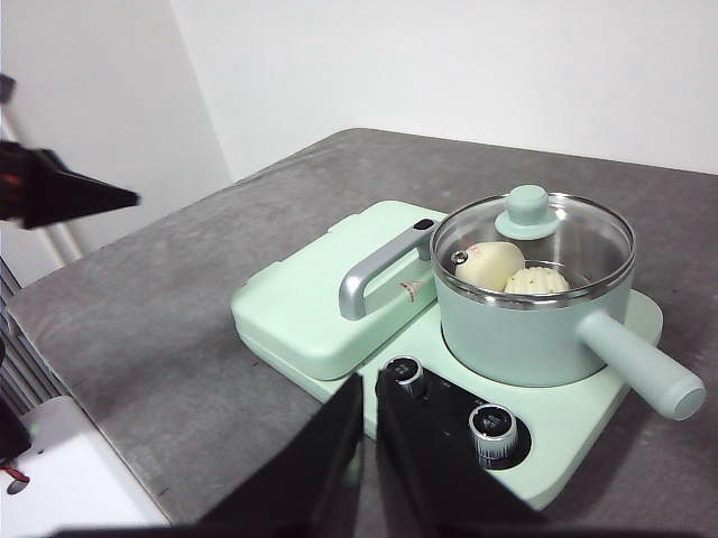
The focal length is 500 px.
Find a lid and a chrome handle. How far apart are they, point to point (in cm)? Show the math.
Lid: at (567, 234), depth ≈ 41.9 cm
Chrome handle: at (415, 238), depth ≈ 47.7 cm
Difference across the image ≈ 11.9 cm
Depth difference = 47.7 − 41.9 = 5.8 cm
Straight-line distance = √(difference across the image² + depth difference²) = √(11.9² + 5.8²) = 13.2 cm
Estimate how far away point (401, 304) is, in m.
0.472
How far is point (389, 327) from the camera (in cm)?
46.5
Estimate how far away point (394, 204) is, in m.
0.624
